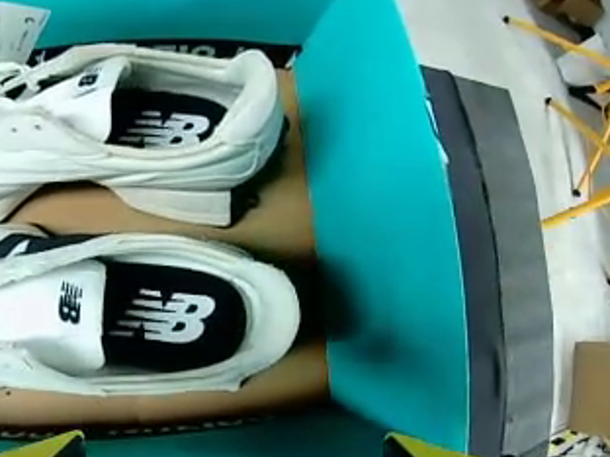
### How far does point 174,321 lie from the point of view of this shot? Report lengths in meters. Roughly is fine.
Looks like 0.22 meters.

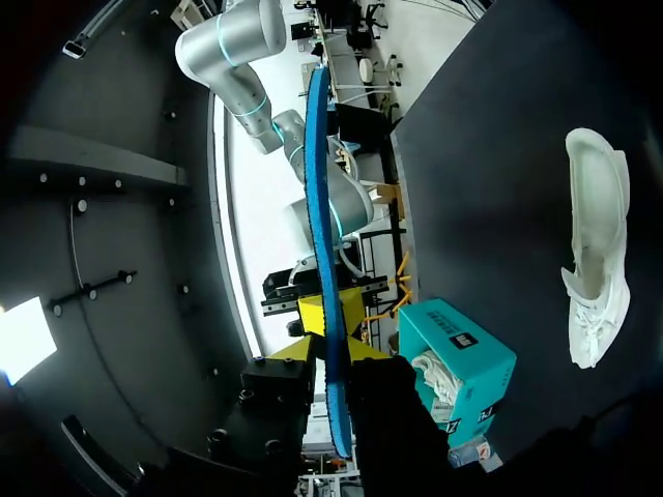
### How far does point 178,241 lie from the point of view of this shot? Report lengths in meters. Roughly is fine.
Looks like 2.73 meters.

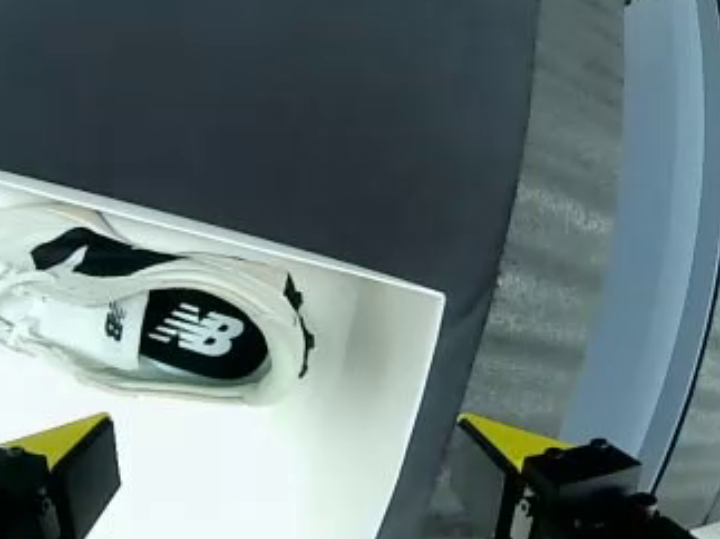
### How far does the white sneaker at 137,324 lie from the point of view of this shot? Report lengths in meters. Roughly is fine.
Looks like 0.24 meters.

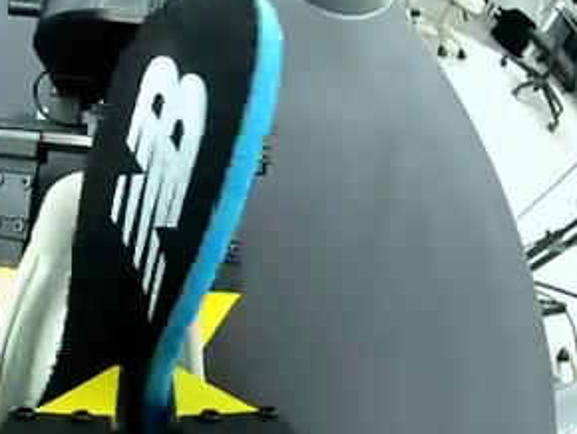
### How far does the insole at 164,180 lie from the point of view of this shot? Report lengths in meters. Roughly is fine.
Looks like 0.09 meters.

